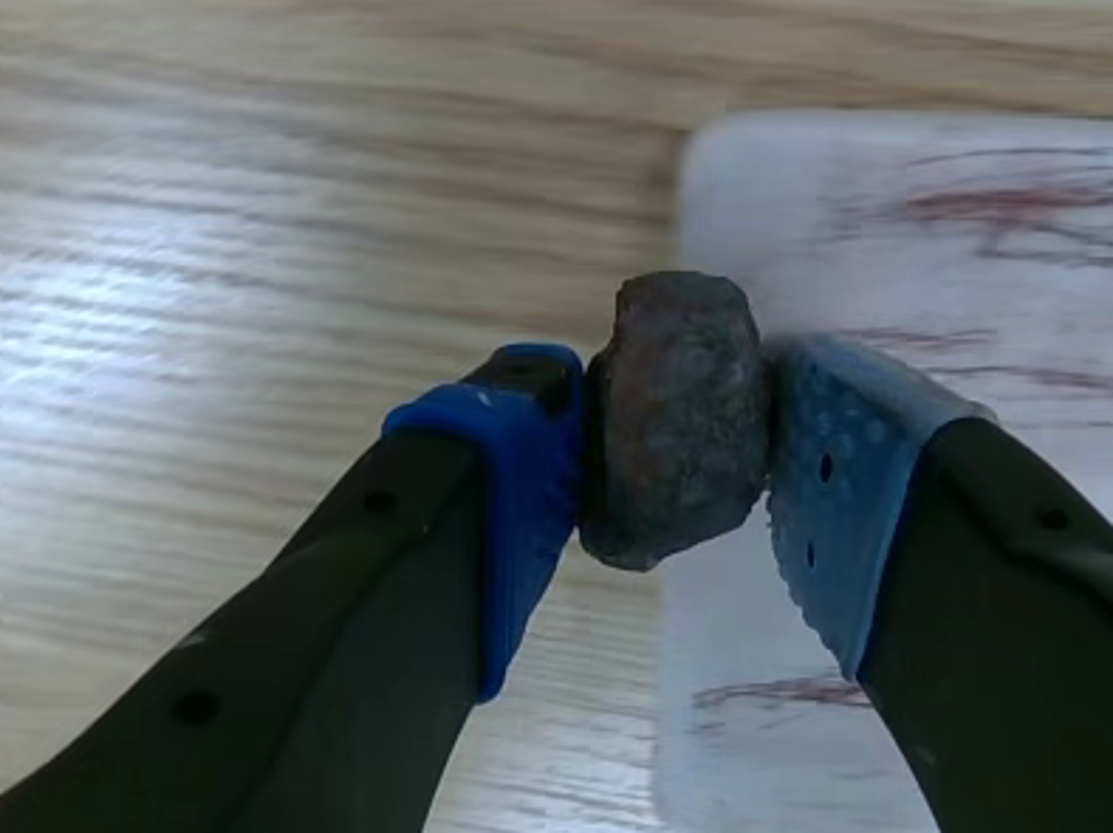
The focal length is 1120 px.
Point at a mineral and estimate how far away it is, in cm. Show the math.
Position in the image: (670, 416)
Edge pixels: (591, 416), (769, 427)
Size in the image = √((769 - 591)² + (427 - 416)²) = 178 px
Actual size ≈ 2.0 cm
Depth = focal length × actual size / size in the image = 1120 × 2.0 / 178 = 12.6 cm
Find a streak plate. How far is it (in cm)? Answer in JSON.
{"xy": [1111, 286], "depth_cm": 10.6}
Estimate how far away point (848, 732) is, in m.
0.135
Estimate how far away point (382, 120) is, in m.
0.125
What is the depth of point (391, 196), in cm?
13.0
